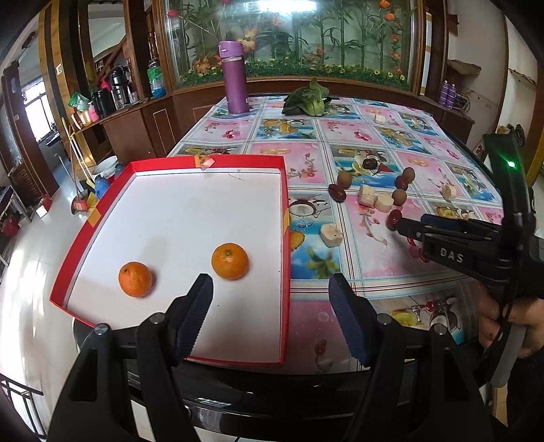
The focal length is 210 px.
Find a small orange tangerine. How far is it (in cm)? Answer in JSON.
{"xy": [229, 258], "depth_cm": 17.2}
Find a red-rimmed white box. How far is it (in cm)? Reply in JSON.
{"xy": [165, 215], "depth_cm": 24.5}
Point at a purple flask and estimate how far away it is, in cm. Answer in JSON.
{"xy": [231, 51], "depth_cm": 39.9}
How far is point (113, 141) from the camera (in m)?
1.226
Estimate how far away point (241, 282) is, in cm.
18.5
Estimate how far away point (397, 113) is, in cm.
52.3
